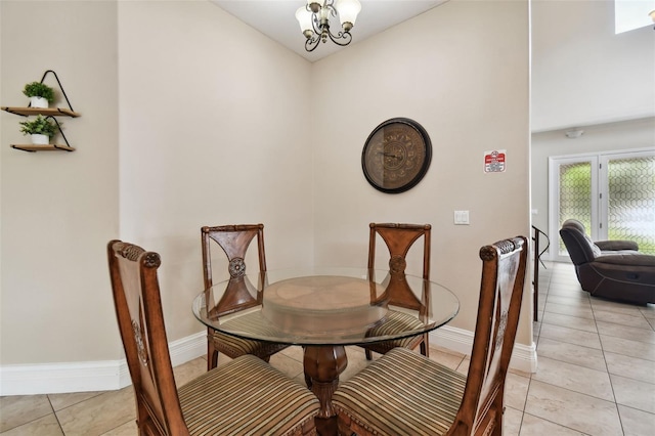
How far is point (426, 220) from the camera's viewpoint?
2.48 meters

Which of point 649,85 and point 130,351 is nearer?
point 130,351

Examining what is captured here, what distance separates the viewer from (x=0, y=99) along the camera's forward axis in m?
1.76

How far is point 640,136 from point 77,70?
26.5 feet

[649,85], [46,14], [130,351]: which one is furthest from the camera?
[649,85]

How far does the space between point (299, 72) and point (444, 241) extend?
2372 millimetres

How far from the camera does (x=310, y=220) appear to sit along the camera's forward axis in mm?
3275

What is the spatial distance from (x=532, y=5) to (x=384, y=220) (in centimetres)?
242

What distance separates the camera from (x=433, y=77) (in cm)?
242

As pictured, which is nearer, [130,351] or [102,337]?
[130,351]

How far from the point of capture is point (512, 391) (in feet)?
6.02

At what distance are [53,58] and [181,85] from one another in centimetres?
73

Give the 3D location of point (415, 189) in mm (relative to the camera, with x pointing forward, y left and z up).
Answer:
(2541, -788, 253)

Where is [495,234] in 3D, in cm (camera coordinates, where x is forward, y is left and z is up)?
(215, -128, -13)

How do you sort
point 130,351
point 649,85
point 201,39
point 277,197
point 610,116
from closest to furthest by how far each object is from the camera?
point 130,351 < point 201,39 < point 277,197 < point 649,85 < point 610,116

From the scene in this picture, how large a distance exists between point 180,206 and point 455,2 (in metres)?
2.74

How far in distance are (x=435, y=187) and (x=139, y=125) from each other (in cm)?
231

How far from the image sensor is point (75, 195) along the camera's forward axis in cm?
184

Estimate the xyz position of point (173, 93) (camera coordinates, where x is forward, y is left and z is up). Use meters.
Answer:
(2.13, 1.16, 0.94)

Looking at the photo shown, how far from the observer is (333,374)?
1.39m

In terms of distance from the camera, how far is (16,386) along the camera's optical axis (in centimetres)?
179

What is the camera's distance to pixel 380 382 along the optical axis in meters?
1.11

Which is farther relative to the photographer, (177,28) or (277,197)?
(277,197)
